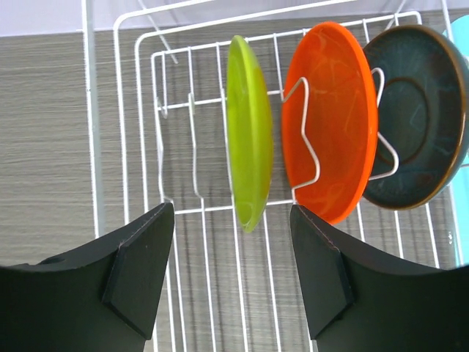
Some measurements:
Turning the camera which way, left or right, would succeed in moving the orange plate located at (330, 58) toward the centre of the frame?
[A] left
[B] right
B
In a left-to-right scan of the image, is the dark round plate located at (423, 104) met after or before the midpoint?
[A] after
[B] before
A
If this photo were rotated 180 degrees, would the dark round plate located at (423, 104) end up right of centre?
[A] no
[B] yes
A
